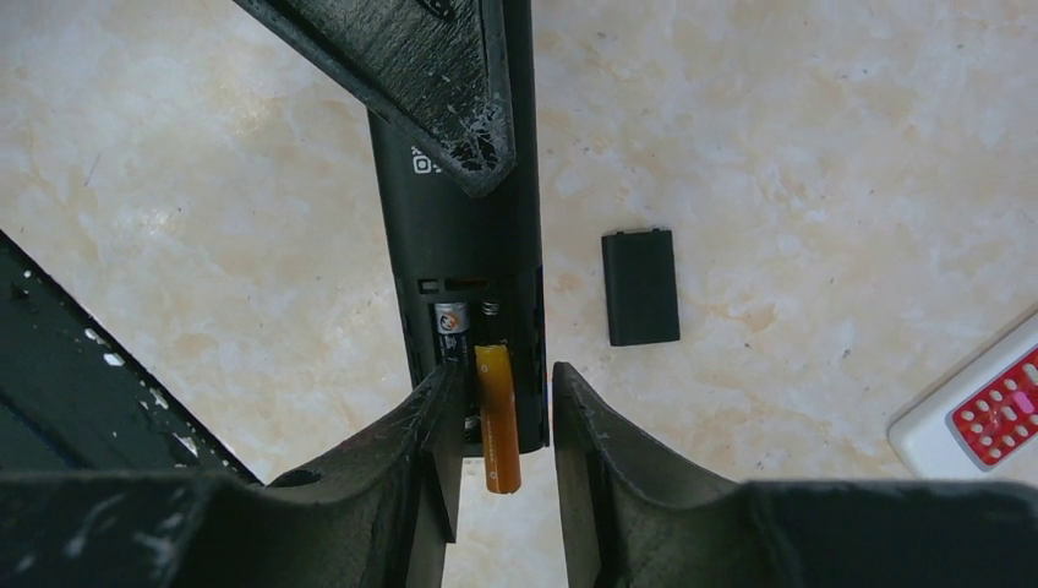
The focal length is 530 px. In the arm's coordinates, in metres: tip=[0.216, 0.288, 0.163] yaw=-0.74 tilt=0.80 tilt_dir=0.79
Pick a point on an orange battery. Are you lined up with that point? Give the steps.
Orange battery: pixel (491, 354)
Going straight down, the gripper lands at: (505, 370)
Offset right in the image ≈ -0.003 m
Offset up in the image ≈ 0.005 m
Image right, in the arm's axes = (cos(yaw), sin(yaw)) = (cos(-0.74), sin(-0.74)) = (0.738, -0.674)
Image up, in the arm's axes = (-sin(yaw), cos(yaw)) = (0.674, 0.738)
Move = offset right × image right + offset up × image up = -0.003 × (0.738, -0.674) + 0.005 × (0.674, 0.738) = (0.001, 0.006) m
Goal = tip + move = (0.216, 0.288) + (0.001, 0.006) = (0.217, 0.294) m
Length of the move = √(0.001² + 0.006²) = 0.006 m
Lined up (within 0.02 m)? 0.006 < 0.02, so yes
